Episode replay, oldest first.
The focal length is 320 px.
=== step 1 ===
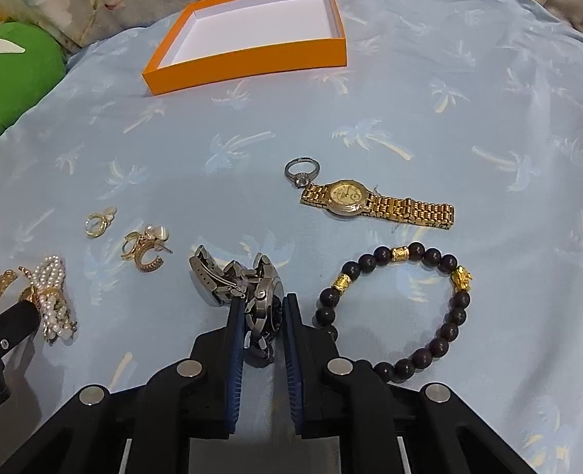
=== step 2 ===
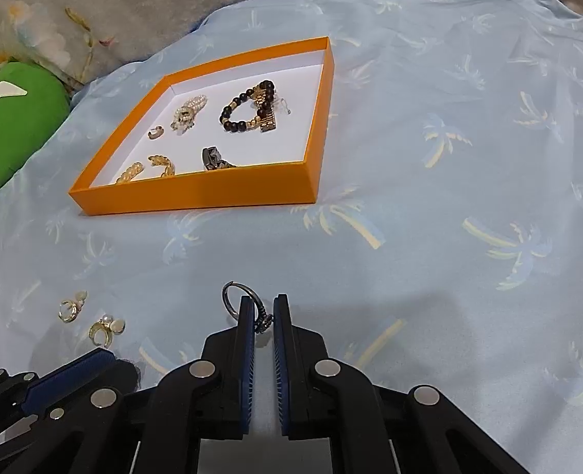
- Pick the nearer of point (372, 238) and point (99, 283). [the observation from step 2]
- Point (372, 238).
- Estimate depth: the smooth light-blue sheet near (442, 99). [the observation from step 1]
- About 21.9 cm.
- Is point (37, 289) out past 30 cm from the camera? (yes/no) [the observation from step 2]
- No.
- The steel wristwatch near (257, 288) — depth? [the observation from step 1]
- About 12.6 cm.
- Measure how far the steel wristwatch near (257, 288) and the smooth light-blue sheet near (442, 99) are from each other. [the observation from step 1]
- About 21.0 cm.
